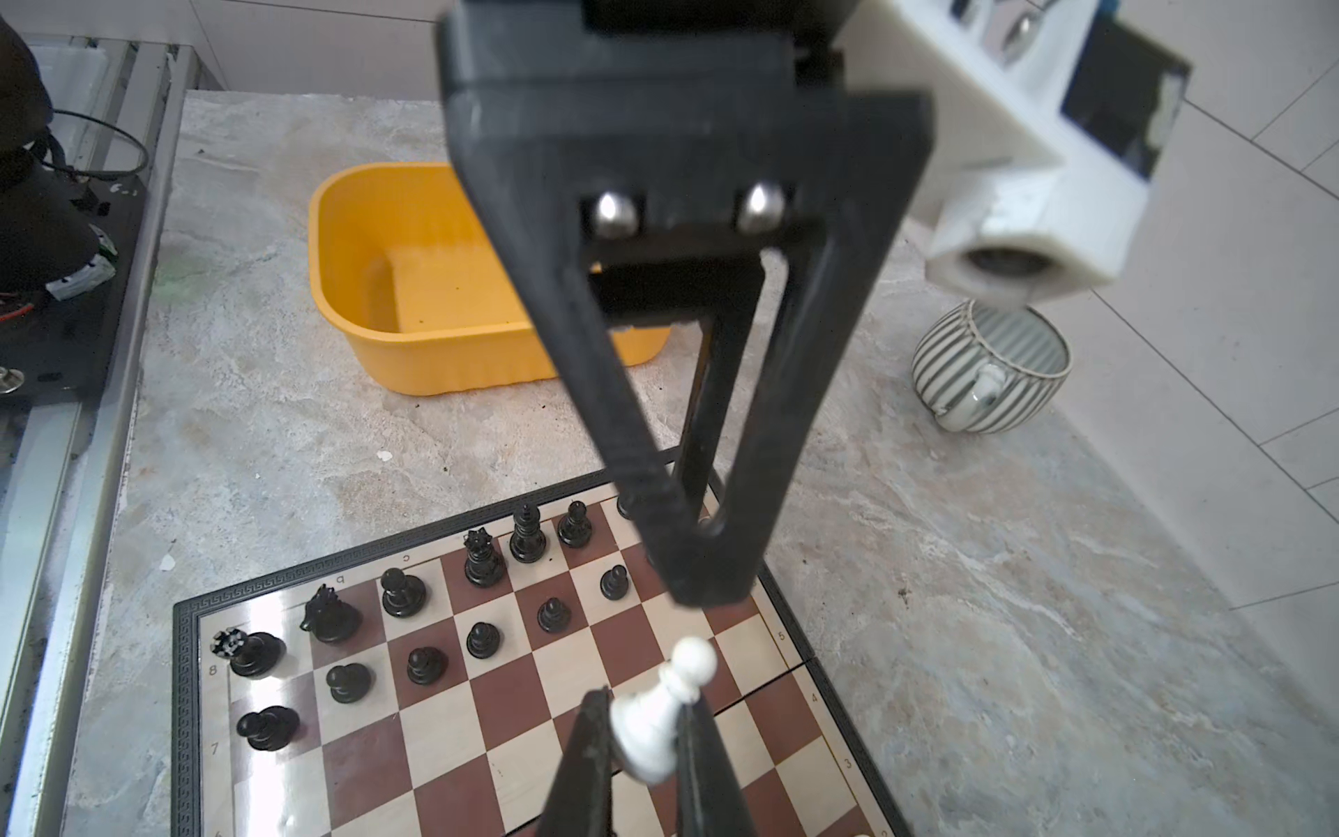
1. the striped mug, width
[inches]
4.5 in
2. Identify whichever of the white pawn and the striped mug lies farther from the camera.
The striped mug
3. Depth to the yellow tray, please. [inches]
14.4 in
